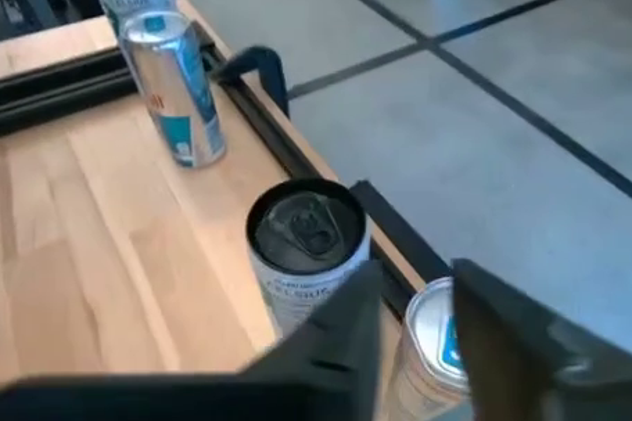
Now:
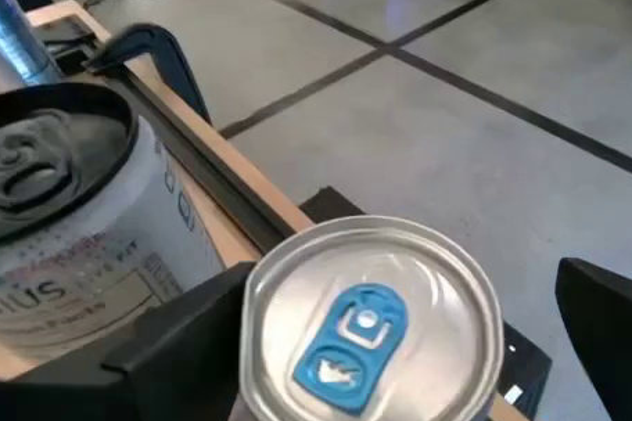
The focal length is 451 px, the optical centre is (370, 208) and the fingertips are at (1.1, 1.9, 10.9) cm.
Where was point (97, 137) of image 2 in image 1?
[343, 217]
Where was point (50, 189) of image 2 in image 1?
[329, 247]
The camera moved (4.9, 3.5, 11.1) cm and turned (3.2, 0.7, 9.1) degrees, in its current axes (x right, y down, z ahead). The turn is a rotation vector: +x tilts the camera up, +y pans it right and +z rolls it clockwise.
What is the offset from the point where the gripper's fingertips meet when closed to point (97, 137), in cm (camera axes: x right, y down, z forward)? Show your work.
Match in image 1: (343, 217)
Lens distortion: small
Without the rotation = (343, 217) rotated by (-3.2, -0.7, -9.1) degrees = (341, 247)
Disparity in x = 341 − 97 = 244 px
Pixels from centre = 341 − 370 = -29 px
Depth = (focal length × move right − pixels from centre × move ahead) ÷ disparity = (451 × 4.9 − (-29) × 11.1) ÷ 244 = (2209.9 − (-321.9)) ÷ 244 = 2531.8 ÷ 244 = 10.4 cm
Right of the camera = (x − centre x) × depth ÷ focal length = (97 − 370) × 10.4 ÷ 451 = -6.3 cm
Down from the camera = (y − centre y) × depth ÷ focal length = (137 − 208) × 10.4 ÷ 451 = -1.6 cm
From the fingertips = (right, down, depth) − fingertips = (-6.3, -1.6, 10.4) − (1.1, 1.9, 10.9) = (-7.4, -3.5, -0.5) cm
Would closing now pinch that exact spot? no
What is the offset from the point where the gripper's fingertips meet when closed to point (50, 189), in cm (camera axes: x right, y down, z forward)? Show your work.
Match in image 1: (329, 247)
Lens distortion: small
Without the rotation = (329, 247) rotated by (-3.2, -0.7, -9.1) degrees = (332, 279)
Disparity in x = 332 − 50 = 282 px
Pixels from centre = 332 − 370 = -38 px
Depth = (focal length × move right − pixels from centre × move ahead) ÷ disparity = (451 × 4.9 − (-38) × 11.1) ÷ 282 = (2209.9 − (-421.8)) ÷ 282 = 2631.7 ÷ 282 = 9.3 cm
Right of the camera = (x − centre x) × depth ÷ focal length = (50 − 370) × 9.3 ÷ 451 = -6.6 cm
Down from the camera = (y − centre y) × depth ÷ focal length = (189 − 208) × 9.3 ÷ 451 = -0.4 cm
From the fingertips = (right, down, depth) − fingertips = (-6.6, -0.4, 9.3) − (1.1, 1.9, 10.9) = (-7.7, -2.3, -1.6) cm
Would closing now pinch that exact spot? no
